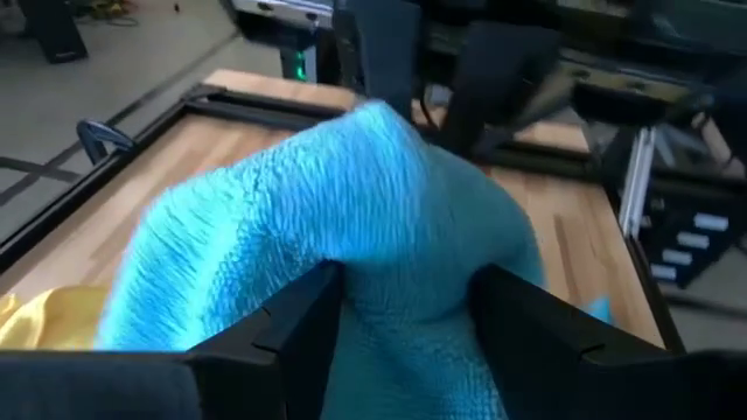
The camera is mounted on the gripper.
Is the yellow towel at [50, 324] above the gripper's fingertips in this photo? No.
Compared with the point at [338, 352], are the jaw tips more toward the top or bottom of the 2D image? Top.
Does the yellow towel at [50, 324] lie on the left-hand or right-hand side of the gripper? Left.
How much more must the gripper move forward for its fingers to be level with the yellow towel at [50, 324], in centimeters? 19.1 cm.
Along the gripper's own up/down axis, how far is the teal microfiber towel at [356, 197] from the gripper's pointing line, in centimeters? Up 2.6 cm.
